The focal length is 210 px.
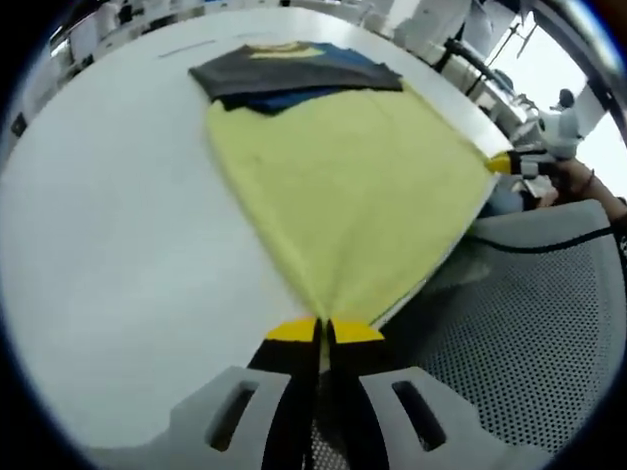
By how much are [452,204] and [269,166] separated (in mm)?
190

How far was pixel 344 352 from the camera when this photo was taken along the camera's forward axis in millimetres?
80

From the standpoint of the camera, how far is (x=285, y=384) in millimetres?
57

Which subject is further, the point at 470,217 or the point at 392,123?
the point at 392,123

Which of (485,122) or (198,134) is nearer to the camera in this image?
(198,134)

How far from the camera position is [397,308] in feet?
0.458

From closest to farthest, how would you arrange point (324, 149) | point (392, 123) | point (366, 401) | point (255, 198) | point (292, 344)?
point (366, 401) < point (292, 344) < point (255, 198) < point (324, 149) < point (392, 123)

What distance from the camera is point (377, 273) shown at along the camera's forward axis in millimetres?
143

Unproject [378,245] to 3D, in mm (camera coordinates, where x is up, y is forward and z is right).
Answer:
(-8, 151, 48)

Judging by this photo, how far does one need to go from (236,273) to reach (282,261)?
32 millimetres

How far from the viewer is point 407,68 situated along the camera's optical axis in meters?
0.372

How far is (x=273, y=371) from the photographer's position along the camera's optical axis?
66 millimetres

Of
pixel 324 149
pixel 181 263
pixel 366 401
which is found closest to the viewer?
pixel 366 401

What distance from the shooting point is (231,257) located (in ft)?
0.439

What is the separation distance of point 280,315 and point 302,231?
5.8cm

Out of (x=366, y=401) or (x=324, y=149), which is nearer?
(x=366, y=401)

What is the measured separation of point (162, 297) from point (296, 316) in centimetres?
9.3

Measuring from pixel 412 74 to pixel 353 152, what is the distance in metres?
0.399

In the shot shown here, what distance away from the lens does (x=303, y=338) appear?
9.2cm

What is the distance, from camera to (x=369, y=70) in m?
0.277

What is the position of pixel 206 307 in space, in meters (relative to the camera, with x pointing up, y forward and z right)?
(-0.046, 0.118, -0.068)

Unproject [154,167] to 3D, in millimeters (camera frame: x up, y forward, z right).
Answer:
(61, 149, -148)

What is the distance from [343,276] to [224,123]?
17.5 cm
